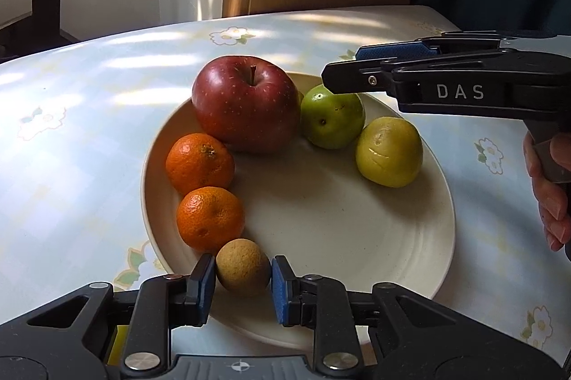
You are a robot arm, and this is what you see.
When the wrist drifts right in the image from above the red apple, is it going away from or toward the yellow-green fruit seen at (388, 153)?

toward

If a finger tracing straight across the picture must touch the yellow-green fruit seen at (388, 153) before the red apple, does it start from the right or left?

right

